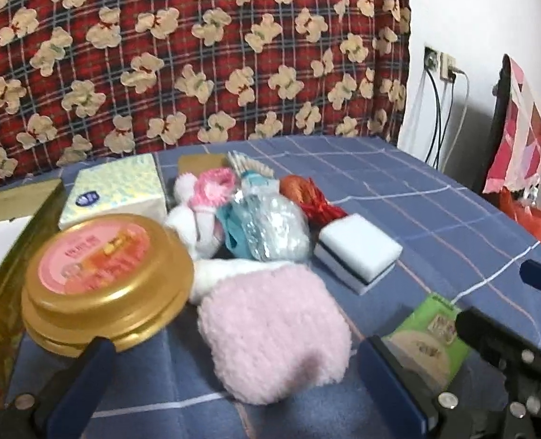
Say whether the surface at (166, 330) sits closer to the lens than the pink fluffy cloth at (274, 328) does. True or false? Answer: False.
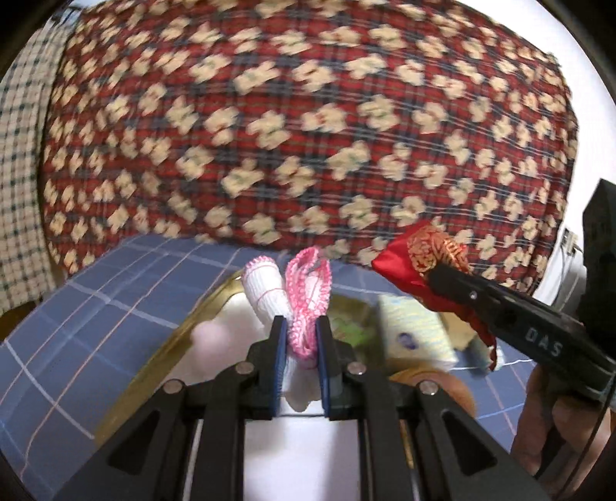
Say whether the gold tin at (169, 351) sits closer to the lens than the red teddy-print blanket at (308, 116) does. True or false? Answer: True.
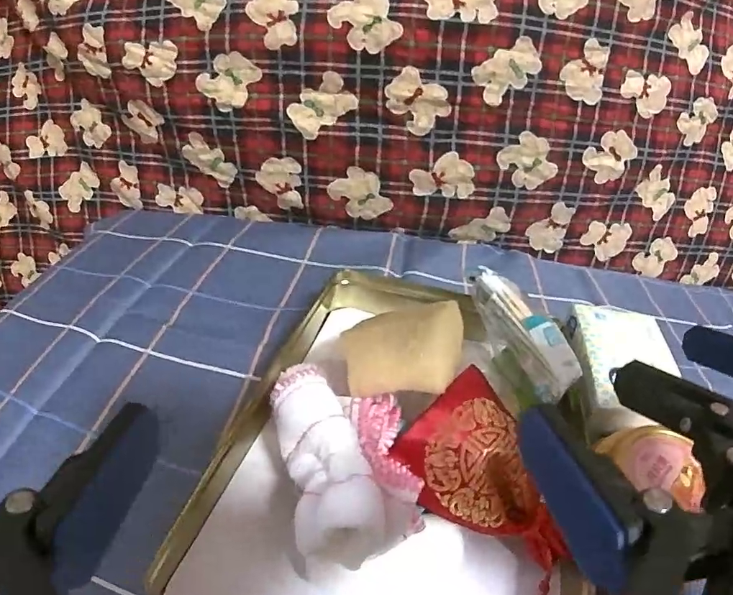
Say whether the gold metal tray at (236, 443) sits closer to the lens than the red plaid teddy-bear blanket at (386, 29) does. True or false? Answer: True.
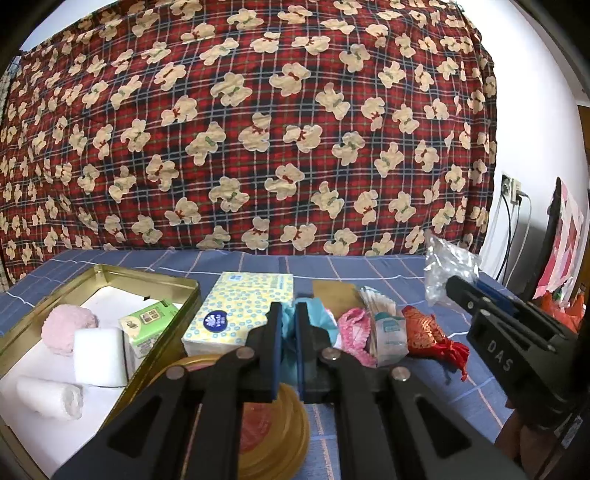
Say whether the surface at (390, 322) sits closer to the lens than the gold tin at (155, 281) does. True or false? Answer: True.
